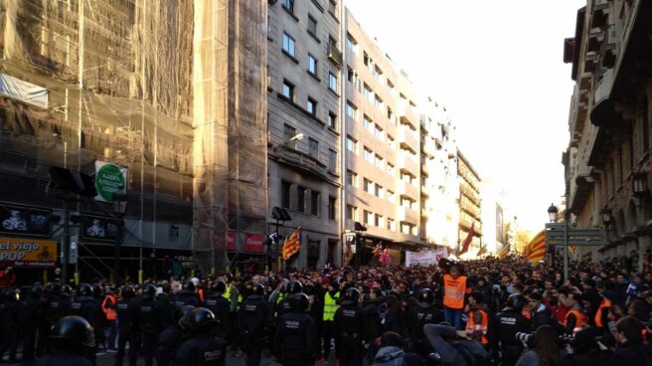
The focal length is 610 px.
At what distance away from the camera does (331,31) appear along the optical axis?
4397cm

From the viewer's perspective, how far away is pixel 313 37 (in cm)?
4075

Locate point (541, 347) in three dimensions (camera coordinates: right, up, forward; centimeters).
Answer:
(190, -146, 538)

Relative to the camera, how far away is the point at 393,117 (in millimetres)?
59469

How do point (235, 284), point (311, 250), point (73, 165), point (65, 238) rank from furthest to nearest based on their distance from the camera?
point (311, 250) → point (73, 165) → point (235, 284) → point (65, 238)

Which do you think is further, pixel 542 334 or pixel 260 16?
pixel 260 16

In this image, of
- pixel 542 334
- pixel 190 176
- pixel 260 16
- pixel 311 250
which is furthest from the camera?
pixel 311 250

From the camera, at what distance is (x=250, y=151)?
29.4 m

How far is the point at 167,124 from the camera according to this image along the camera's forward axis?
81.2ft

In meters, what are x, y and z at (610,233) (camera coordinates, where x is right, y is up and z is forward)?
(14.65, -2.58, 31.27)

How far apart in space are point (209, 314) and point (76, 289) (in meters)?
9.91

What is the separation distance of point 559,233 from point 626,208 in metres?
9.60

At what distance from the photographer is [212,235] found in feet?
84.8

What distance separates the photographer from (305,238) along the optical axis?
123ft

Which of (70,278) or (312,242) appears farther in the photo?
(312,242)

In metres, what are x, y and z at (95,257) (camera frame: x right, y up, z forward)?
(-7.46, -2.40, 19.70)

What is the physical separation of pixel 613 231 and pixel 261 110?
61.4 ft

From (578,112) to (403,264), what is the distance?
2341 centimetres

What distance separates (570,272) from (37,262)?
20.6 metres

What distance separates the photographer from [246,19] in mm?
30094

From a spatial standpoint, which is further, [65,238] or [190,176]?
[190,176]

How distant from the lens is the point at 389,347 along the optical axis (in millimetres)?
5445

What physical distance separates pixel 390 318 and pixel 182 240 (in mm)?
15031
